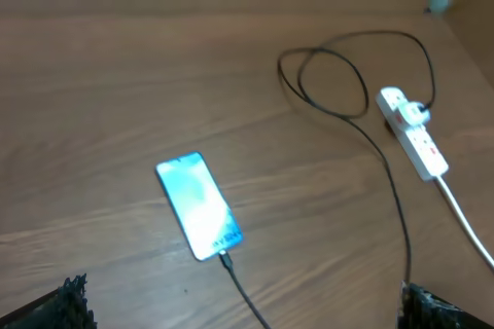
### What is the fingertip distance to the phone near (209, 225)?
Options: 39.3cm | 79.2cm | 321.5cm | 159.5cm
39.3cm

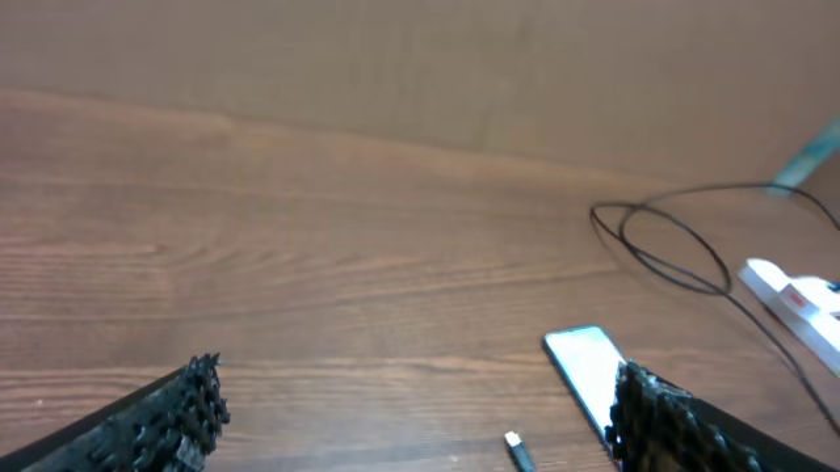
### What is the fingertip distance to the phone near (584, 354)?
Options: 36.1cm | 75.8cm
36.1cm

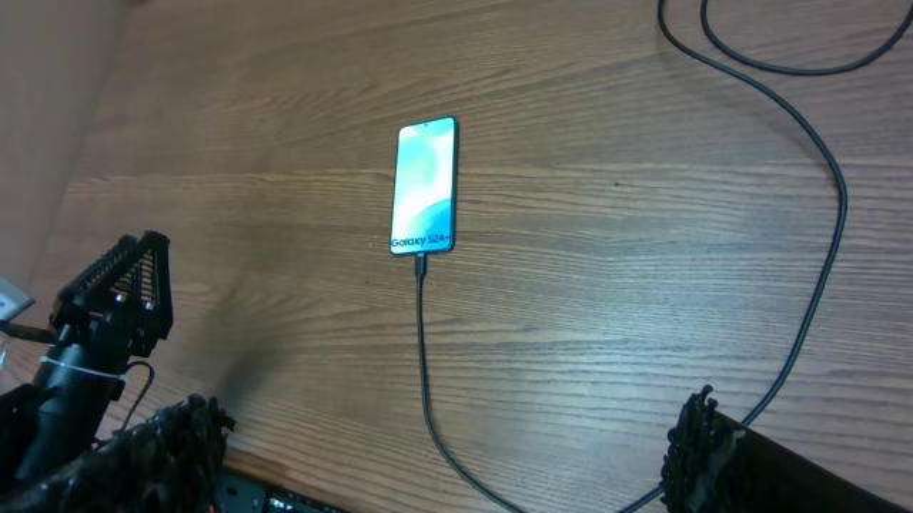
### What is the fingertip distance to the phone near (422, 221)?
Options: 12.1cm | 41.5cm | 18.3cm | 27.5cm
41.5cm

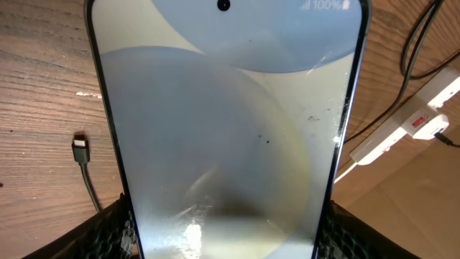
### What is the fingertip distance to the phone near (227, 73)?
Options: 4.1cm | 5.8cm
5.8cm

